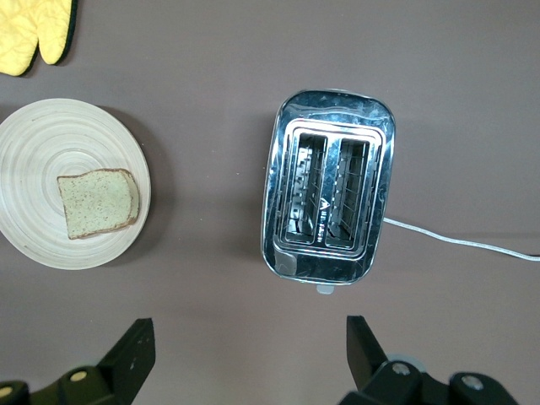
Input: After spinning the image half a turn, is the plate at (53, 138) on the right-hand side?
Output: Yes
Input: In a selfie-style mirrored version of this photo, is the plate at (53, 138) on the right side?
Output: Yes
